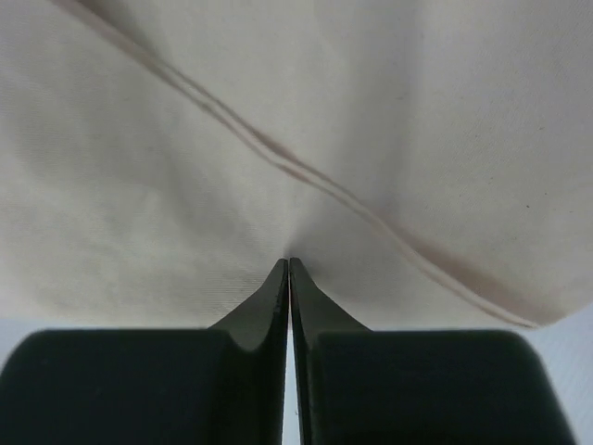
pixel (400, 261) vs pixel (591, 119), which is further away
=> pixel (400, 261)
Tell me how much more distant pixel (59, 292) is than the cloth seen at (186, 177). [centimeters] Just the number.
=> 3
Would you say pixel (26, 83) is behind pixel (167, 283), depth-wise, from the camera's view?
=> no
is the camera less than 21cm away from pixel (112, 318)
=> yes
